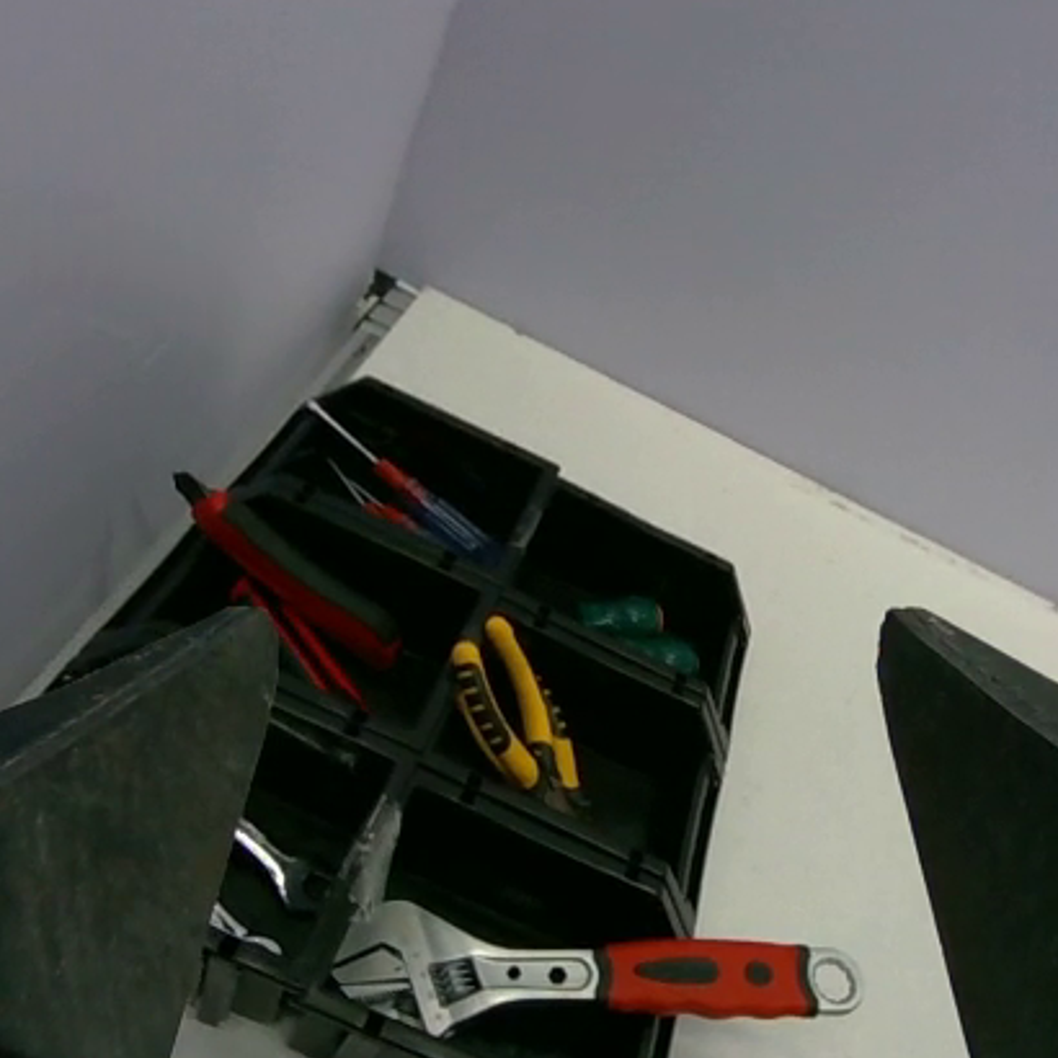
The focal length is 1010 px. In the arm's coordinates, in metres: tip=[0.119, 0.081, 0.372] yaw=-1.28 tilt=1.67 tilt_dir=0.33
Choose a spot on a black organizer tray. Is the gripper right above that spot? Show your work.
Black organizer tray: pixel (514, 870)
Going straight down, the gripper lands: below the picture
Error right in the picture ≈ 0.089 m
Error up in the picture ≈ 0.136 m
Picture right, in the arm's axes = (cos(yaw), sin(yaw)) = (cos(-1.28), sin(-1.28)) = (0.287, -0.958)
Picture up, in the arm's axes = (-sin(yaw), cos(yaw)) = (0.958, 0.287)
Move = error right × picture right + error up × picture up = 0.089 × (0.287, -0.958) + 0.136 × (0.958, 0.287) = (0.156, -0.046) m
Target = tip + move = (0.119, 0.081) + (0.156, -0.046) = (0.275, 0.035) m
Length of the move = √(0.156² + (-0.046)²) = 0.163 m
Lined up (within 0.02 m)? 0.163 ≥ 0.02, so no
